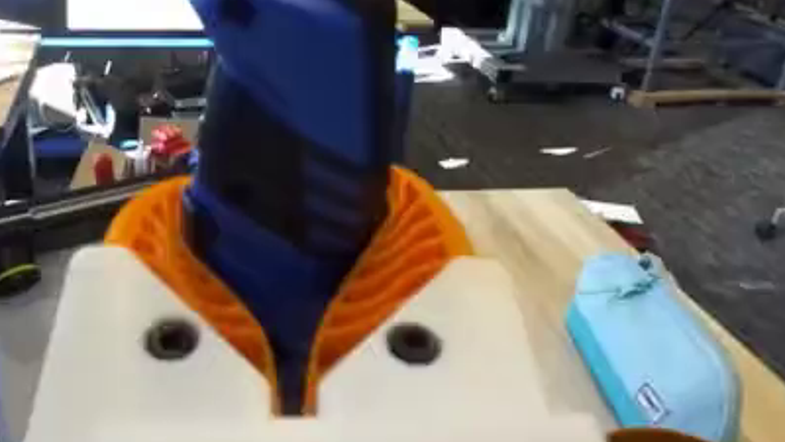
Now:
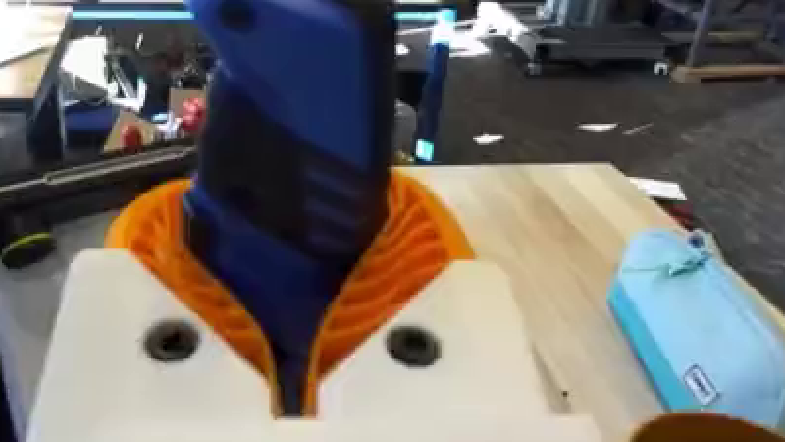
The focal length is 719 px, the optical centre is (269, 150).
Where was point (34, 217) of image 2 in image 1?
[20, 248]
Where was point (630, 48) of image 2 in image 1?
[588, 73]
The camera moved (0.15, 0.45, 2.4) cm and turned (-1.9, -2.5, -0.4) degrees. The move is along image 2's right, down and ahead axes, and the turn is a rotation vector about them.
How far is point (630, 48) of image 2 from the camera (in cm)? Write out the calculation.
Match in image 1: (588, 73)
Lens distortion: small
With the camera's turn undone = (588, 73) rotated by (1.9, 2.5, 0.4) degrees = (628, 49)
Disparity in x = 628 - 630 = -2 px, too small to triangulate
Depth by eye: about 405.4 cm
